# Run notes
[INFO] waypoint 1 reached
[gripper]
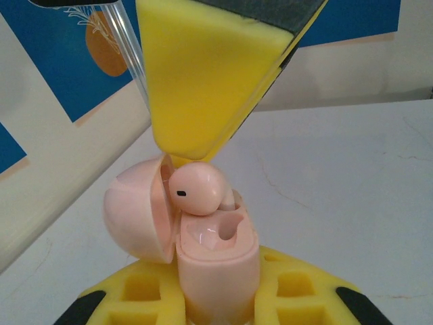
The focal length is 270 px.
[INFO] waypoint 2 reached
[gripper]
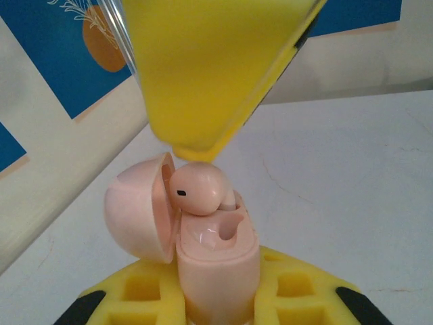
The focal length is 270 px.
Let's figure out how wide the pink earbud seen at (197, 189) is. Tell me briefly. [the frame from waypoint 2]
It's about 1.6 cm across.
